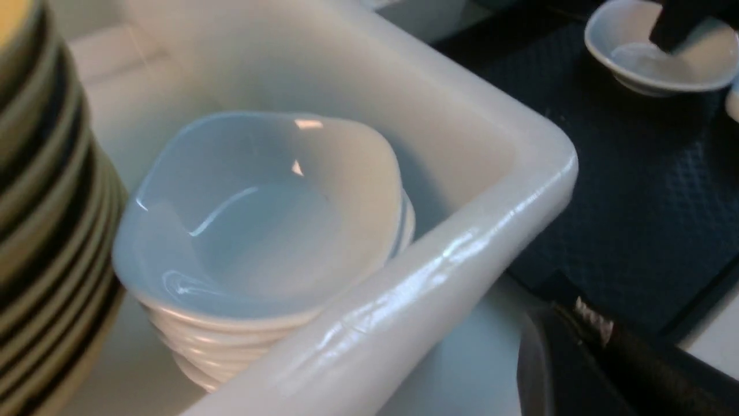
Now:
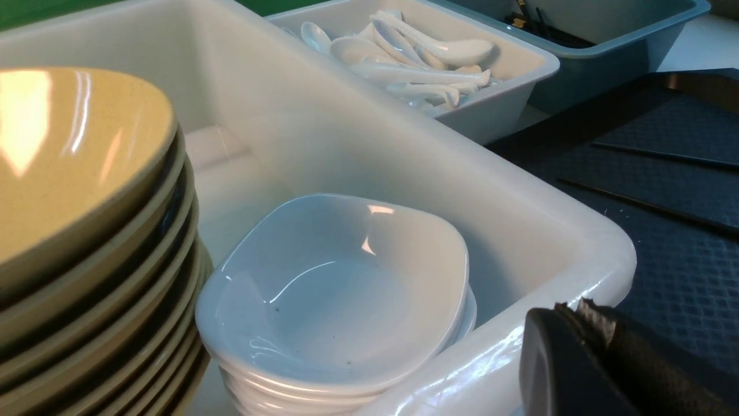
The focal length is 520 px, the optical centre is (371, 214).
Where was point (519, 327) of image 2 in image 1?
[455, 242]
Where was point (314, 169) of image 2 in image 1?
[242, 81]
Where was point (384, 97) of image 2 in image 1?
out of view
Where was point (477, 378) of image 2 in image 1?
[411, 300]
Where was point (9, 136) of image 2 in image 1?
out of view
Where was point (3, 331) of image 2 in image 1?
out of view
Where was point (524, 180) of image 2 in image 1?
[461, 83]
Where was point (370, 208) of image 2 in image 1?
[298, 123]
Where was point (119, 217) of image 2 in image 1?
out of view
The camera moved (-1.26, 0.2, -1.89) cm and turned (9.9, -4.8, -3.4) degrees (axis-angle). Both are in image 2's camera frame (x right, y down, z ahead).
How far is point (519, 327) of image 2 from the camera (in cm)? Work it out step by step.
Match in image 1: (455, 242)
Lens distortion: small
Without the rotation = (455, 242) rotated by (-9.9, 4.8, 3.4) degrees = (499, 342)
Parallax in x = 499 - 519 = -20 px
Pixels from centre = 499 - 371 = 128 px
Depth = (focal length × move right - pixels from centre × move ahead) / parallax = (520 × (-1.26) - 128 × (-1.89)) / (-20) = (-655.2 - (-241.92)) / (-20) = -413.28 / (-20) = 20.7 cm
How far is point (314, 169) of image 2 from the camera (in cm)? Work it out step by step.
Match in image 1: (242, 81)
Lens distortion: small
Without the rotation = (242, 81) rotated by (-9.9, 4.8, 3.4) degrees = (296, 169)
Parallax in x = 296 - 314 = -18 px
Pixels from centre = 296 - 371 = -75 px
Depth = (focal length × move right - pixels from centre × move ahead) / parallax = (520 × (-1.26) - (-75) × (-1.89)) / (-18) = (-655.2 - 141.75) / (-18) = -796.95 / (-18) = 44.3 cm
